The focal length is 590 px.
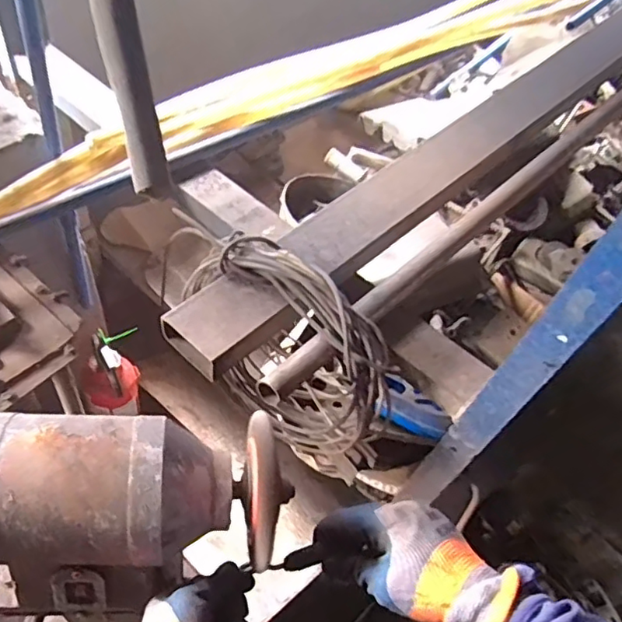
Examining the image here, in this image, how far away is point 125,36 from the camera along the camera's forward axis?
51.7 centimetres

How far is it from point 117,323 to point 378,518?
173.0cm

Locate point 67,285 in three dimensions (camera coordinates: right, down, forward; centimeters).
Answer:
(-53.6, -5.3, 125.0)

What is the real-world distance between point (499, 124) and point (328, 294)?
0.571 metres

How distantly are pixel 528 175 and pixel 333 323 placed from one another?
1.482ft

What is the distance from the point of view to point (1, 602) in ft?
1.612

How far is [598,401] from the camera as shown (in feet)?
6.390

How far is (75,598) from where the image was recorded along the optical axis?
482mm

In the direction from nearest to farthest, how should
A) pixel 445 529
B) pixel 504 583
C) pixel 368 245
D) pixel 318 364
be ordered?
pixel 504 583 → pixel 445 529 → pixel 318 364 → pixel 368 245

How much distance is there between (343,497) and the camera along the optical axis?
156.8cm

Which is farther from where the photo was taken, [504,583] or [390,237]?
[390,237]

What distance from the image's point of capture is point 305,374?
2.492 ft

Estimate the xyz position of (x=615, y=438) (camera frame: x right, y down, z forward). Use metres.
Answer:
(0.912, 0.405, 1.887)

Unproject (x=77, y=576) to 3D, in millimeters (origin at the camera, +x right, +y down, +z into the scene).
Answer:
(-205, 233, 466)

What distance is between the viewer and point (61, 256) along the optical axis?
1.231 metres

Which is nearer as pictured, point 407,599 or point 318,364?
point 407,599

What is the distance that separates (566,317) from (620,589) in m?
1.247

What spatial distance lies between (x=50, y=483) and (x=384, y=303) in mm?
591

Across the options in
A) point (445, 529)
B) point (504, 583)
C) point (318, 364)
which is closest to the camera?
point (504, 583)

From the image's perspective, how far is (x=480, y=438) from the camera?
31.91 inches

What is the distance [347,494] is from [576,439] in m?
0.688

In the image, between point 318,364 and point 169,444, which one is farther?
point 318,364

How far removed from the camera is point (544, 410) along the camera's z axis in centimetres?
173.6
